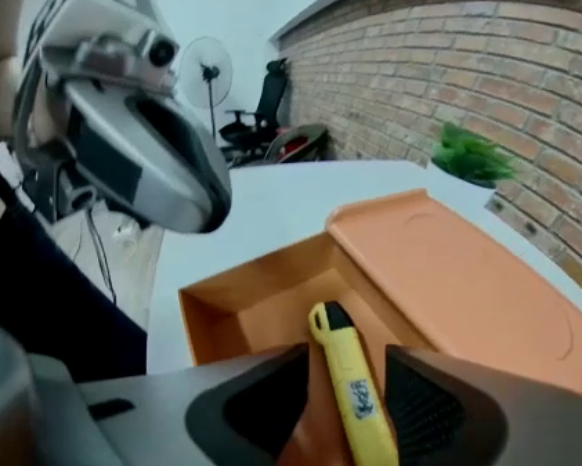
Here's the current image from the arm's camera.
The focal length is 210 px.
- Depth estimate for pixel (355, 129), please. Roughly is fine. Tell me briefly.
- Roughly 100 cm from the viewpoint.
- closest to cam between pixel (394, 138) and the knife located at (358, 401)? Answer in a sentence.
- The knife located at (358, 401) is closer.
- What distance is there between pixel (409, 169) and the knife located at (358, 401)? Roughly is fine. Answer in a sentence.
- The distance is about 54 cm.
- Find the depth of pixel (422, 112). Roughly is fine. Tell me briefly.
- 58 cm from the camera.
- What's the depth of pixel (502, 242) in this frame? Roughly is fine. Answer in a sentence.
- I'd estimate 25 cm.
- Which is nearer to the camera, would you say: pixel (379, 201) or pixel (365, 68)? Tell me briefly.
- Should be pixel (379, 201).
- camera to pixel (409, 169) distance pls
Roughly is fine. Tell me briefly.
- Approximately 48 cm.
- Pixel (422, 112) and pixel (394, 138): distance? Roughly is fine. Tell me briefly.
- Looks like 17 cm.
